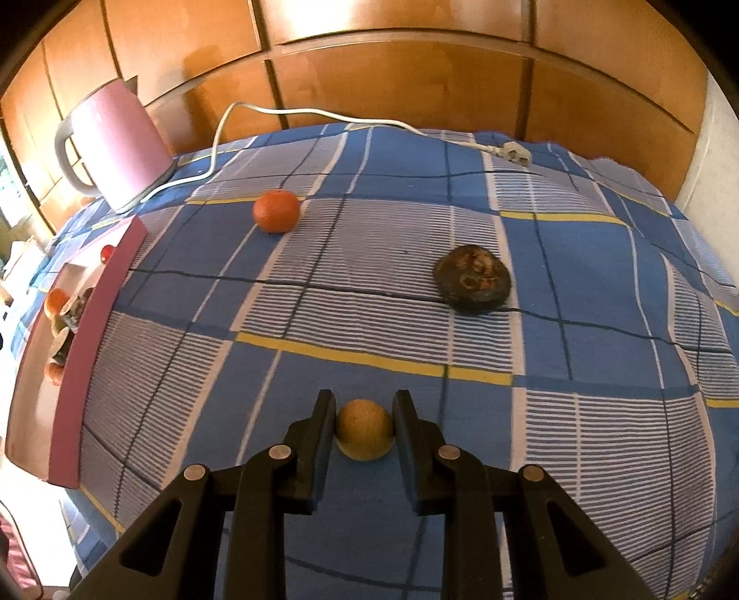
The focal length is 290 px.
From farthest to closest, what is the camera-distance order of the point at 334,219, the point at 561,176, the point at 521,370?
the point at 561,176, the point at 334,219, the point at 521,370

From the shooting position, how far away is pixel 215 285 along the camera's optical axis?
19.7cm

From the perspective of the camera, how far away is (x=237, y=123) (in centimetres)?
38.9

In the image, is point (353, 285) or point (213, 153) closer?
point (353, 285)

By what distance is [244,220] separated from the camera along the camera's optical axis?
24.2 cm

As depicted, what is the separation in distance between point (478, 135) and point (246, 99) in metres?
0.387

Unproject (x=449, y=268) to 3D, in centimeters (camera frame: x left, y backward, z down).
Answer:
(-5.0, -15.8, -3.2)

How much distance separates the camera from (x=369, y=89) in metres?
0.320

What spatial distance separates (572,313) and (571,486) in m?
0.112

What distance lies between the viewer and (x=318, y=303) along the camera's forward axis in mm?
178

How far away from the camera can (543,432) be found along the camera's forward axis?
0.380 ft

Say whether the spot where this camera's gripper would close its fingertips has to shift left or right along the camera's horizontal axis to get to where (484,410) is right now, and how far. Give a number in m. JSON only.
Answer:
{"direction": "right", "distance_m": 0.059}

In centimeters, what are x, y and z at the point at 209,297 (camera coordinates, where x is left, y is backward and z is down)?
(11.5, -19.0, -1.9)

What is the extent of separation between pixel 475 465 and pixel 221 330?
0.165 metres

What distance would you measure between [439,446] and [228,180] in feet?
1.199

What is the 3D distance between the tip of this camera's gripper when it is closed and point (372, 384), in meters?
0.015

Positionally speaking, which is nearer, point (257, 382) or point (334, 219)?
point (257, 382)

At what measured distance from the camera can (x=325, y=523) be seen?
10.3 cm

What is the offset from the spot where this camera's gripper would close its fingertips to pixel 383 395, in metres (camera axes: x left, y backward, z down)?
(-0.009, -0.010, 0.000)

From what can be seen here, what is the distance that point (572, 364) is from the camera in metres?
0.134

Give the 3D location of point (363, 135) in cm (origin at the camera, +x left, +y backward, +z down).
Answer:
(0.0, -30.1, -23.5)

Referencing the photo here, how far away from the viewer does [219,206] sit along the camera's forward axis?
0.867 feet

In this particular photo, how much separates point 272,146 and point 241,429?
1.273 feet

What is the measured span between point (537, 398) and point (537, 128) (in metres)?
0.418

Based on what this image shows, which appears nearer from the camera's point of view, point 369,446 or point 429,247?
point 369,446

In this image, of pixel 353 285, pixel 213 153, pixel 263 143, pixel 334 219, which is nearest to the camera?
pixel 353 285

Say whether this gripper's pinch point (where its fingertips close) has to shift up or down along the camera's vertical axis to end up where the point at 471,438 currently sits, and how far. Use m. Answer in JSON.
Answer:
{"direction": "down", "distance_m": 0.019}
